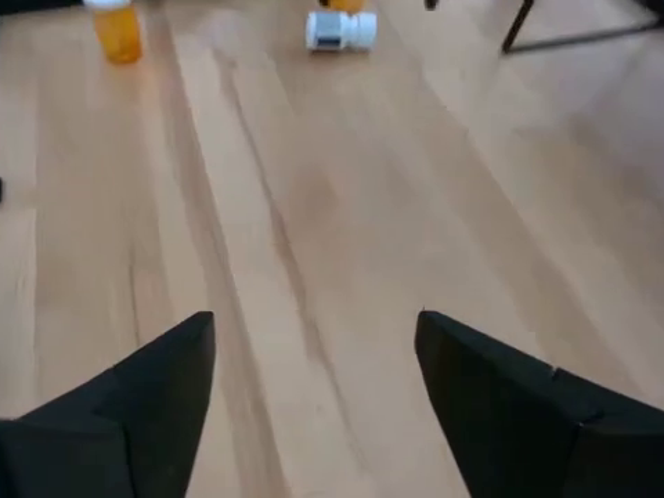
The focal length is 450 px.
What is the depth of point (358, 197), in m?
0.368
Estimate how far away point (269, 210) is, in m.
0.360
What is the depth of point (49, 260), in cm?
33.4
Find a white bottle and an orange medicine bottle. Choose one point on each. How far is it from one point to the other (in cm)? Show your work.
White bottle: at (339, 32), depth ≈ 44.4 cm
Orange medicine bottle: at (118, 28), depth ≈ 42.7 cm
Gap in the image plane ≈ 21.4 cm
Depth gap = 44.4 - 42.7 = 1.7 cm
Total distance = sqrt(gap in the image plane^2 + depth gap^2) = sqrt(21.4^2 + 1.7^2) = 21.5 cm
